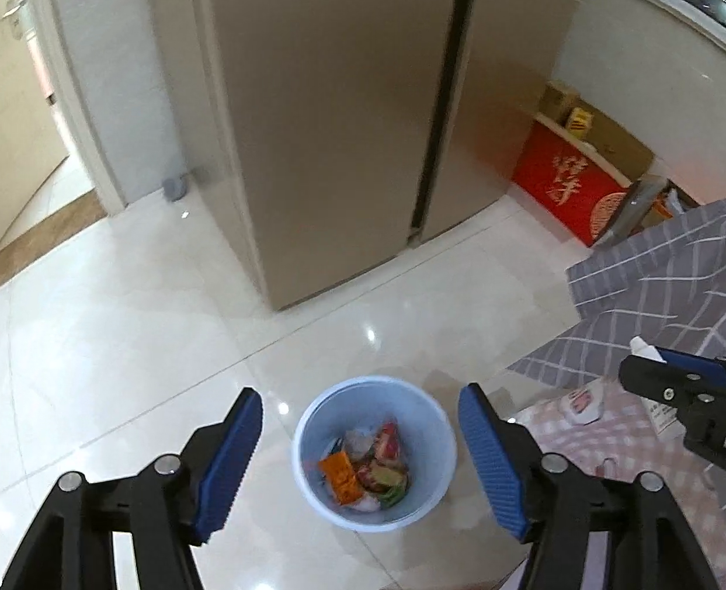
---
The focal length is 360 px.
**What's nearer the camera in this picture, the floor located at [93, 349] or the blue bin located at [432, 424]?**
blue bin

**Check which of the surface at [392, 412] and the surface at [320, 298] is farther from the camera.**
surface at [320, 298]

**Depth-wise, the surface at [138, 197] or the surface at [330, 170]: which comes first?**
surface at [330, 170]

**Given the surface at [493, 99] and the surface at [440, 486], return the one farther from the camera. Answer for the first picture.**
surface at [493, 99]

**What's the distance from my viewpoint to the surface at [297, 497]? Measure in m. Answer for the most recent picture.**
0.658

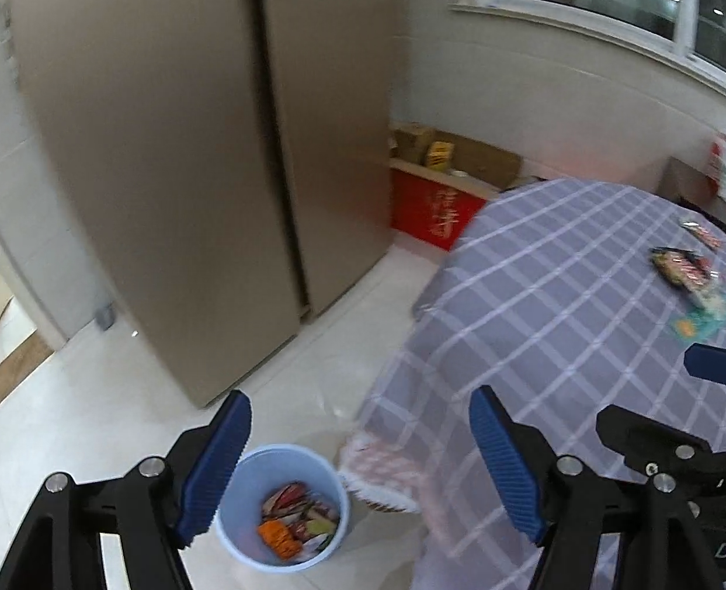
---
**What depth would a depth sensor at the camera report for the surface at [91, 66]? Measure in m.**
0.343

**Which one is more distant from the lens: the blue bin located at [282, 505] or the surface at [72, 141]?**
blue bin located at [282, 505]

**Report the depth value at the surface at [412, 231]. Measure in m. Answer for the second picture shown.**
1.441

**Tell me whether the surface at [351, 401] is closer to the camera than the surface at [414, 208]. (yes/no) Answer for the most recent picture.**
Yes

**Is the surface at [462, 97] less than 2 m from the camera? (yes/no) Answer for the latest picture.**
Yes

